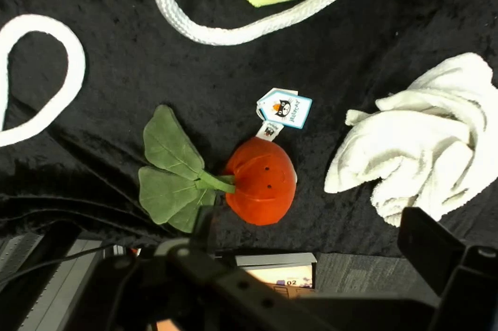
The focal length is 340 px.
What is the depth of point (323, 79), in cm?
34.0
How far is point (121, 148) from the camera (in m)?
0.37
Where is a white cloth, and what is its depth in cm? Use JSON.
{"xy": [430, 141], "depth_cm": 31.8}
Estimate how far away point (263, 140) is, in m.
0.34
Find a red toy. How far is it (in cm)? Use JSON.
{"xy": [258, 182], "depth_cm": 31.6}
